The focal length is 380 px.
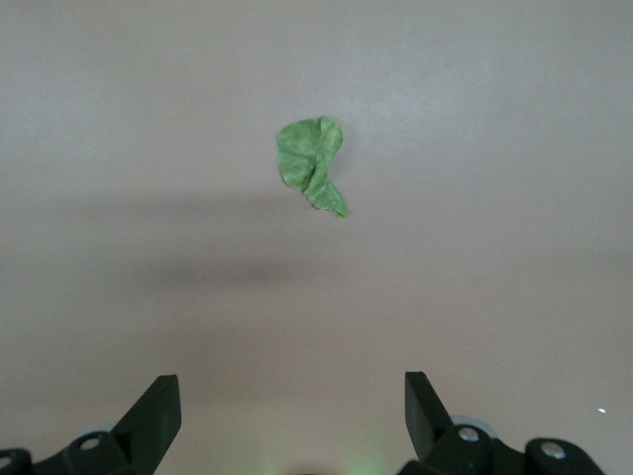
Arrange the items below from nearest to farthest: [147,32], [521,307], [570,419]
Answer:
[147,32] → [521,307] → [570,419]

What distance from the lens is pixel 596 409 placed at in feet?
2.012

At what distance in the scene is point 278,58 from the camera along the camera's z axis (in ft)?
1.605

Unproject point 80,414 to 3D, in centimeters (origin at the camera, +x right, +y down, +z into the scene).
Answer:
(-39.7, 29.2, 63.1)

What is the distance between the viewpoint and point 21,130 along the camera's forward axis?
515 mm

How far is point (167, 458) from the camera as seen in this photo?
2.134 ft

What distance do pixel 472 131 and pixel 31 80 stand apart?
23.10 inches

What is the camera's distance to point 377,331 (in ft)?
1.916

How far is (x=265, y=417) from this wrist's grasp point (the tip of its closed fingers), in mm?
523

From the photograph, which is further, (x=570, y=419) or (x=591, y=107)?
(x=570, y=419)

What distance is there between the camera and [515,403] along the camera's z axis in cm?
61.2

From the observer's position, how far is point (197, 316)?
1.909 ft

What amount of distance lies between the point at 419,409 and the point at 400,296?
45.2 centimetres

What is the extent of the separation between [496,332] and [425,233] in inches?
7.68

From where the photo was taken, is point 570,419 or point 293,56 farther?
point 570,419

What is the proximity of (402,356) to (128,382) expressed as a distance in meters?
0.441

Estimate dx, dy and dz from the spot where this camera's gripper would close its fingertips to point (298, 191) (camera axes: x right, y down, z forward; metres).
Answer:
(-0.018, -0.126, 0.368)

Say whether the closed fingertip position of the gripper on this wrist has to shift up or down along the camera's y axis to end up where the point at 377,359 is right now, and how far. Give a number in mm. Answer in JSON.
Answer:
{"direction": "down", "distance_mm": 129}

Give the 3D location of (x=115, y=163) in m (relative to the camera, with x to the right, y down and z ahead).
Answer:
(-0.281, -0.104, 0.525)

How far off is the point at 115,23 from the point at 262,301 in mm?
417

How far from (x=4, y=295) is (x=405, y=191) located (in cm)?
61.8

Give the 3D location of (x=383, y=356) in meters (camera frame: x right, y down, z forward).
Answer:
(0.100, 0.183, 0.595)

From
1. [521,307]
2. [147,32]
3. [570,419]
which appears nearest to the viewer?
[147,32]

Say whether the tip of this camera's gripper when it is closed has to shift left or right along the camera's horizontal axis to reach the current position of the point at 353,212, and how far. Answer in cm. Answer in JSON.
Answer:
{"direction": "right", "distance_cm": 5.9}

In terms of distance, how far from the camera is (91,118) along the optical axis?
510 millimetres

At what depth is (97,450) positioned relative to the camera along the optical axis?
3.97 inches

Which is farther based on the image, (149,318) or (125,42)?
(149,318)
